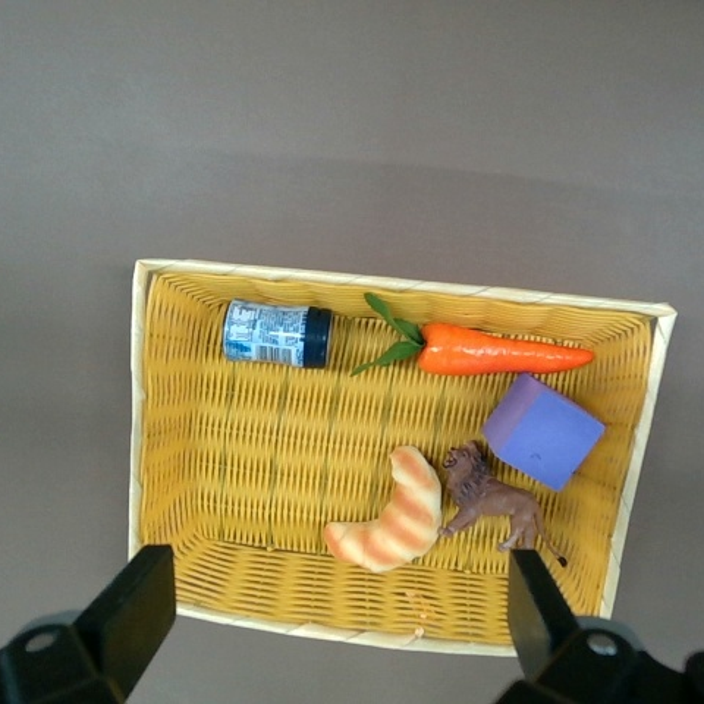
Which way should the end effector shift to line up with the croissant at (389, 514), left or right? Tell me briefly.

right

Teleop check — nudging the hand 20cm forward, would it still be short of the croissant at (389, 514)? True or false?

true

